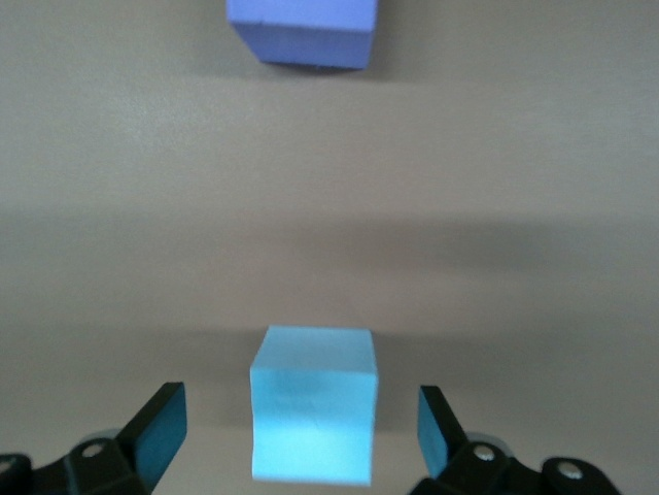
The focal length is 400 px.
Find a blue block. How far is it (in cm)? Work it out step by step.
Location: (327, 33)
Edge pixels: (239, 34), (373, 34)
Size in pixels = 373 − 239 = 134 px
Actual size ≈ 5.9 cm
Distance from the camera = focal length × actual size ÷ size in pixels = 400 × 5.9 ÷ 134 = 17.6 cm
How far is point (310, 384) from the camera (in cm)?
19.3
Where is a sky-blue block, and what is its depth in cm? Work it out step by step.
Location: (312, 375)
Edge pixels: (252, 402), (375, 407)
Size in pixels = √((375 − 252)² + (407 − 402)²) = 123 px
Actual size ≈ 6.0 cm
Distance from the camera = focal length × actual size ÷ size in pixels = 400 × 6.0 ÷ 123 = 19.5 cm
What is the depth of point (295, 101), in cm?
22.6
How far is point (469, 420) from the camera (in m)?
0.262
